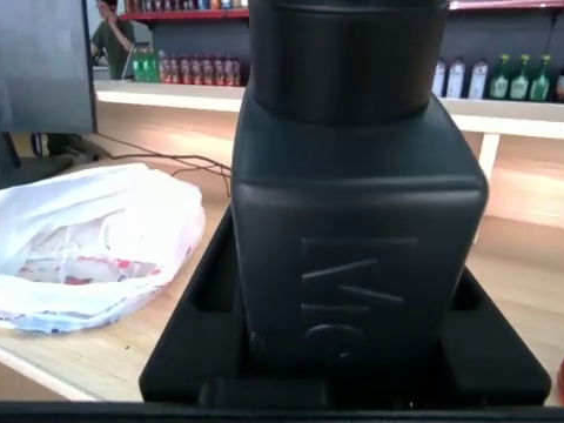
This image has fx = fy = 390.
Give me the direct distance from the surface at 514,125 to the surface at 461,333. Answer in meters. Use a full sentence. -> The vector from the surface at 514,125 to the surface at 461,333 has a length of 0.470 m.
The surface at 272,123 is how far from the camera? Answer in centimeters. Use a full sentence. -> The distance from the camera to the surface at 272,123 is 6.6 cm.
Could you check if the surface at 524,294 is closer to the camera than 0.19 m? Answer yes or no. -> No
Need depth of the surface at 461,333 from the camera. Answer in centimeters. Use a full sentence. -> Measured from the camera, the surface at 461,333 is 7.5 cm away.
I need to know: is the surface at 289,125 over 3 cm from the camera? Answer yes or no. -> Yes
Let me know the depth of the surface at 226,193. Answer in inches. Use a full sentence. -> In camera coordinates, the surface at 226,193 has a depth of 28.8 in.
